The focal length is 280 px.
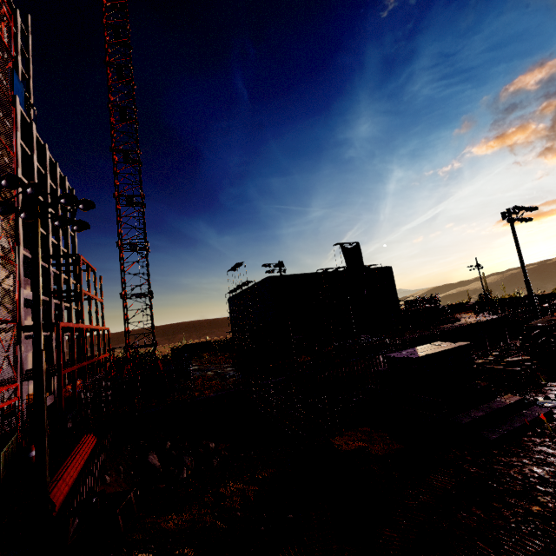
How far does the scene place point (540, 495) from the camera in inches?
295

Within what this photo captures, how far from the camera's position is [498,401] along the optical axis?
39.5 ft

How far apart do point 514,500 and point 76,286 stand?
5332 cm

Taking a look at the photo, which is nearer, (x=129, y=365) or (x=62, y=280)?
(x=129, y=365)

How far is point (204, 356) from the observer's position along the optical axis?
172 ft

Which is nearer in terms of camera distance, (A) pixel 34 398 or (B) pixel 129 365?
(A) pixel 34 398

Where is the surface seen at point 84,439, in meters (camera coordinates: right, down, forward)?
(-10.52, 8.77, 15.13)

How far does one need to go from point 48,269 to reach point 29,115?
2760 cm

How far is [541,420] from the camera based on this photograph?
36.3 ft

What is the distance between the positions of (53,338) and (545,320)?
45188mm

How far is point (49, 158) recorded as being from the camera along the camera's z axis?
3816 centimetres

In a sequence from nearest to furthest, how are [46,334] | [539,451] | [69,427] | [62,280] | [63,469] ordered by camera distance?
[539,451]
[63,469]
[69,427]
[46,334]
[62,280]

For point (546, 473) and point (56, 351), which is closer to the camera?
point (546, 473)

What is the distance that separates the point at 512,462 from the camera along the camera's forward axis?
356 inches

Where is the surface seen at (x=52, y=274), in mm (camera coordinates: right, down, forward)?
(-27471, -476, 33875)

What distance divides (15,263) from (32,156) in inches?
795

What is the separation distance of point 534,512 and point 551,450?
367cm

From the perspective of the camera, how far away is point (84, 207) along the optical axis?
35.9 feet

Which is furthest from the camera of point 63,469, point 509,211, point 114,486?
point 509,211

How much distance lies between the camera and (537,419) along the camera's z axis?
36.0ft

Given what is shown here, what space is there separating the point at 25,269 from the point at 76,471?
31.2 m

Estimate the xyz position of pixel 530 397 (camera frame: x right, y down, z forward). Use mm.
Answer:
(12220, 5784, 13461)

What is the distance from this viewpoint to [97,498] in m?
8.29
